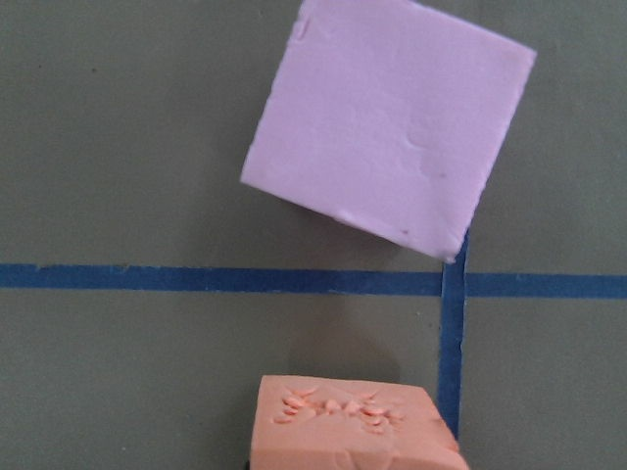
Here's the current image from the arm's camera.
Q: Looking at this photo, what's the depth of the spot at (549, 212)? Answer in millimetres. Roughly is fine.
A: about 182 mm
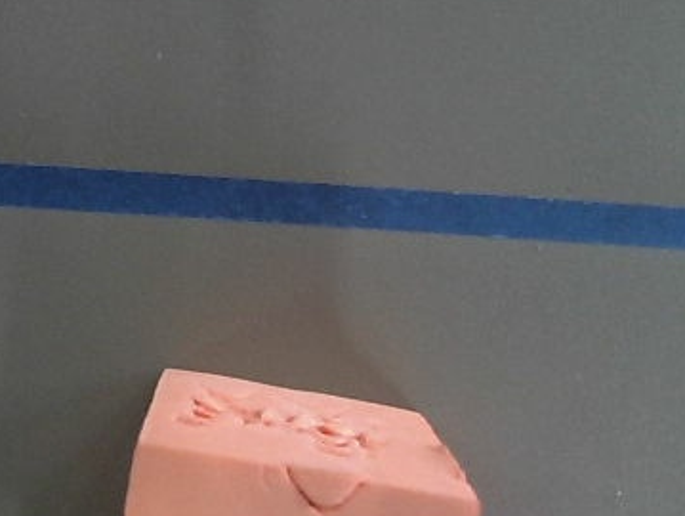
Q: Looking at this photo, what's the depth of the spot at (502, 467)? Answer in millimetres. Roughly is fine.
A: about 217 mm
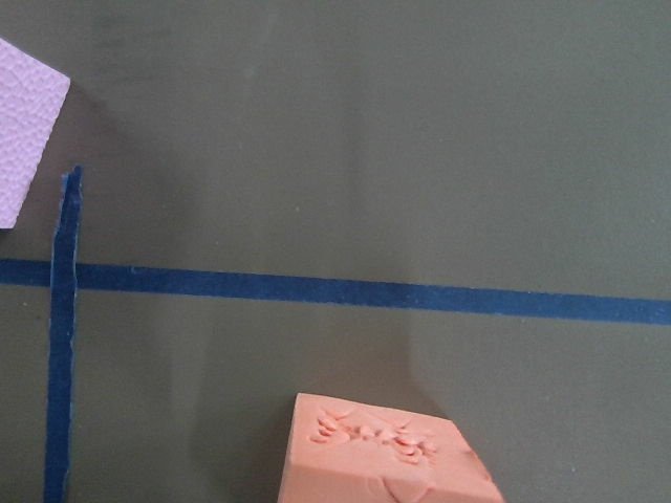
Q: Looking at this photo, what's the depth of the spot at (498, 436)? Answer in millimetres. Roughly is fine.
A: about 193 mm
